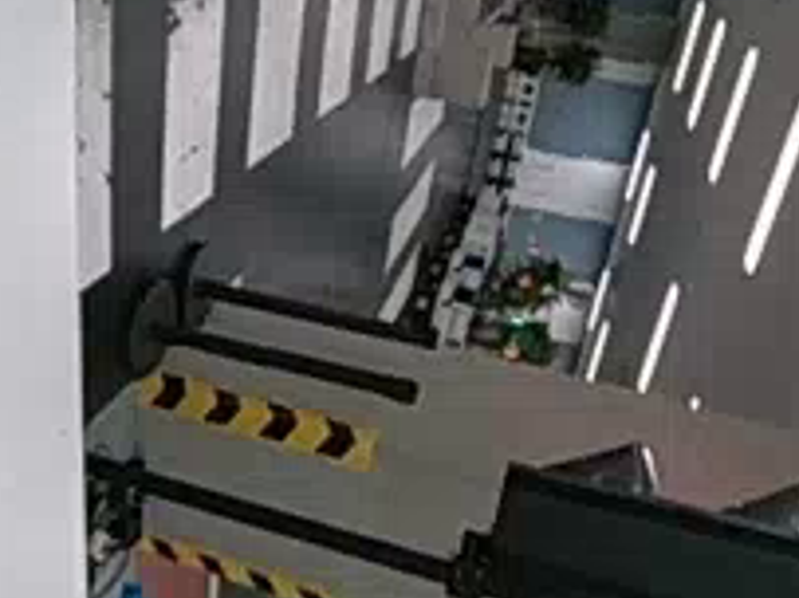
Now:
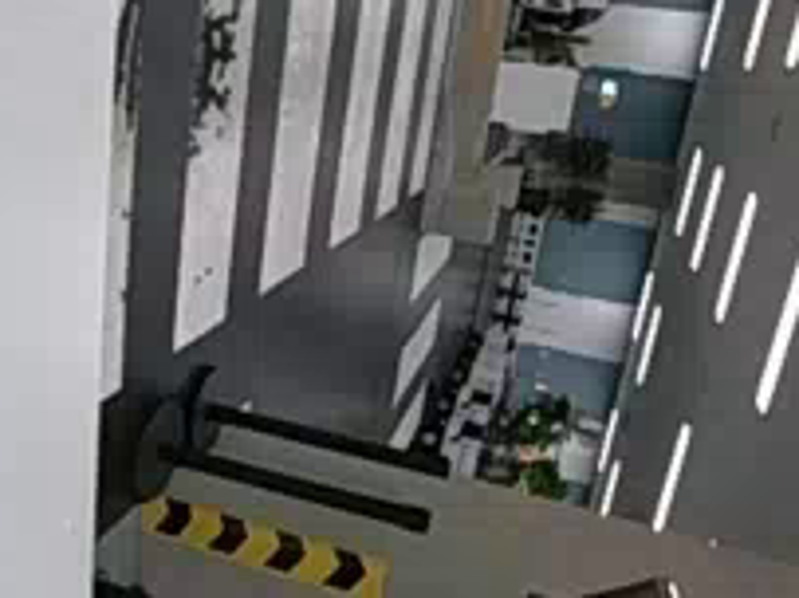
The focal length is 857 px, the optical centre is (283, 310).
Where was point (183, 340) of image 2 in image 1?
[170, 218]
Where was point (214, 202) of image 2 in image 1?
[197, 77]
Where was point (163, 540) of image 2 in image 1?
[159, 414]
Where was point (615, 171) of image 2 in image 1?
[616, 26]
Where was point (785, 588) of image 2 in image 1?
[756, 446]
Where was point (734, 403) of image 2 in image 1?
[722, 263]
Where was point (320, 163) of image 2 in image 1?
[307, 29]
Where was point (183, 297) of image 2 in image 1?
[169, 175]
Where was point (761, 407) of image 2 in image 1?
[748, 267]
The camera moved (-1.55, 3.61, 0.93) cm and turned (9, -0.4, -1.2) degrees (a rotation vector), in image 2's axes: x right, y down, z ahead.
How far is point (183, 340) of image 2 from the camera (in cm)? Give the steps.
In image 1: (170, 218)
Lens distortion: small
Without the rotation = (170, 218) rotated by (-9, 0.4, 1.2) degrees = (177, 351)
Disparity in y = 351 − 340 = 11 px
Pixels from centre = 351 − 310 = 41 px
Depth = (focal length × move down − pixels from centre × move ahead) / disparity = (857 × 3.61 − 41 × 0.93) / 11 = (3093.77 − 38.13) / 11 = 3055.64 / 11 = 277.8 cm
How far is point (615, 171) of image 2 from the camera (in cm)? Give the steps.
In image 1: (616, 26)
Lens distortion: small
Without the rotation = (616, 26) rotated by (-9, 0.4, 1.2) degrees = (615, 175)
Disparity in y = 175 − 171 = 4 px, too small to triangulate
Estimated depth ≈ 1426.5 cm
